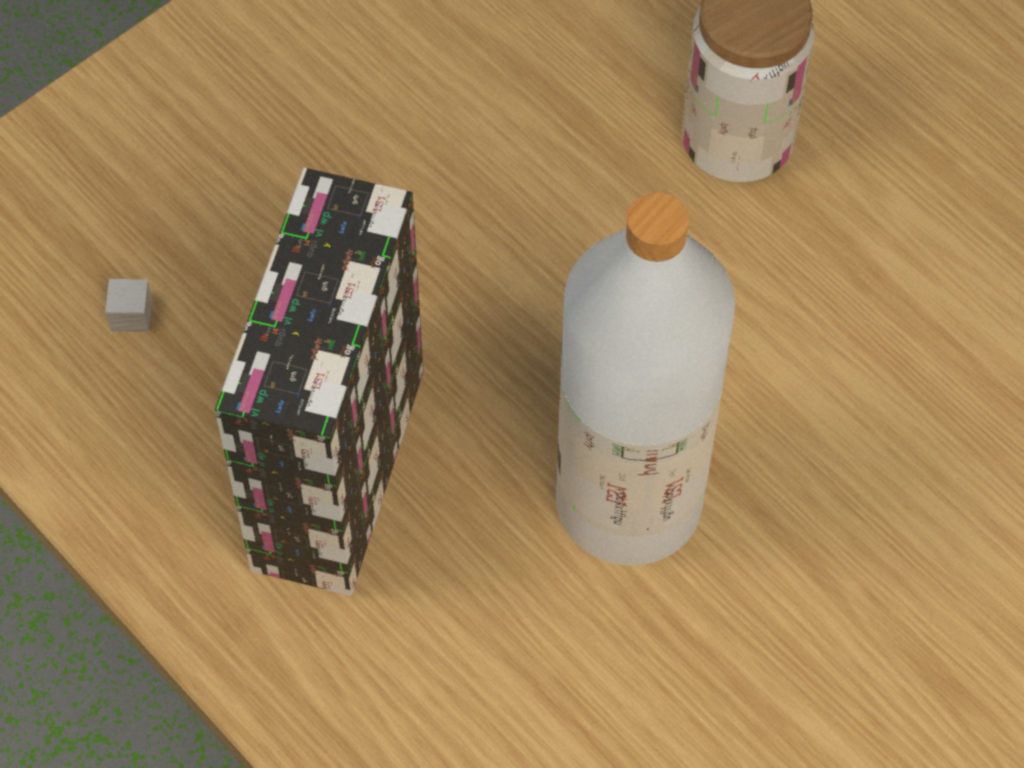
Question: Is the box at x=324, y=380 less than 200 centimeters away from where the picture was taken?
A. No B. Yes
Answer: B.

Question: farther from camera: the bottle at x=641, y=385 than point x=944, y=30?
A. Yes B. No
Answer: B.

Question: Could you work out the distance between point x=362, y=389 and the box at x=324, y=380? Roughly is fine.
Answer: 5 centimeters.

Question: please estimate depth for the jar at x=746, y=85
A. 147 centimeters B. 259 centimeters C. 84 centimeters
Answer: A.

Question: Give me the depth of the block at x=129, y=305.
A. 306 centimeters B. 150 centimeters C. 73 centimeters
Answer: B.

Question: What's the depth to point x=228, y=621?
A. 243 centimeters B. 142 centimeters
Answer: B.

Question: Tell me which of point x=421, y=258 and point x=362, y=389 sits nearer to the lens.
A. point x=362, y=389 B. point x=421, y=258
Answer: A.

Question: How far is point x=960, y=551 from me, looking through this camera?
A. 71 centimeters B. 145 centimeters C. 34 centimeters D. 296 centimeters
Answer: B.

